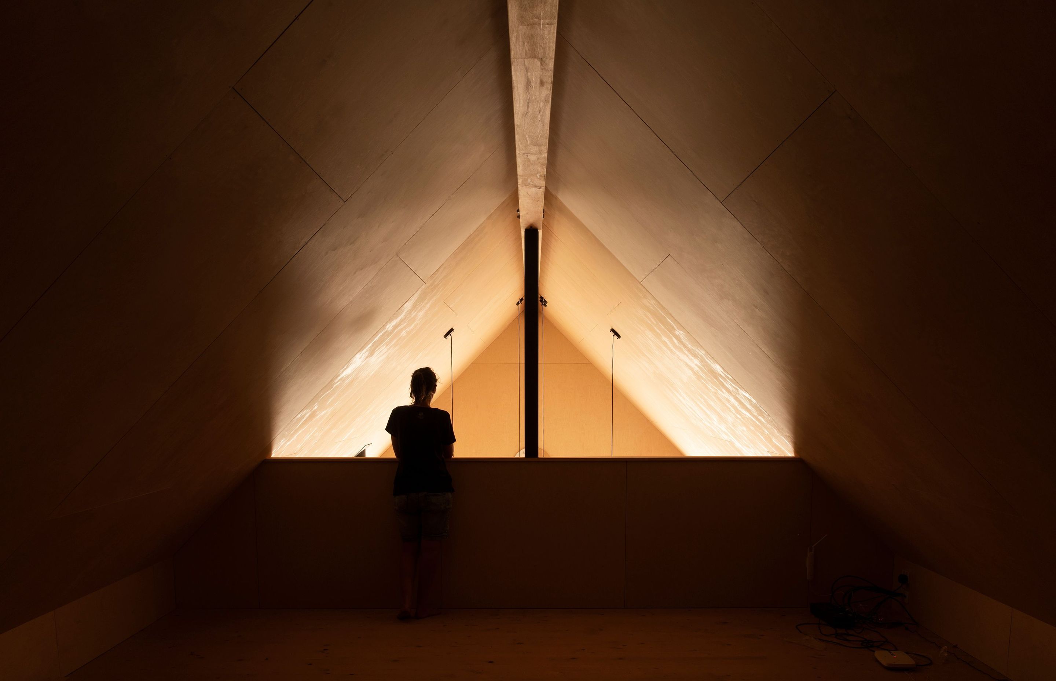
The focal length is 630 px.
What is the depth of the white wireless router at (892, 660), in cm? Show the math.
Endpoints: (876, 658), (914, 660)
Real size ~ 17.8 cm
Size in pixels = sqrt((914 - 876)**2 + (660 - 658)**2) = 38 px
Depth = focal length * real size / size in pixels = 630 * 17.8 / 38 = 295.1 cm
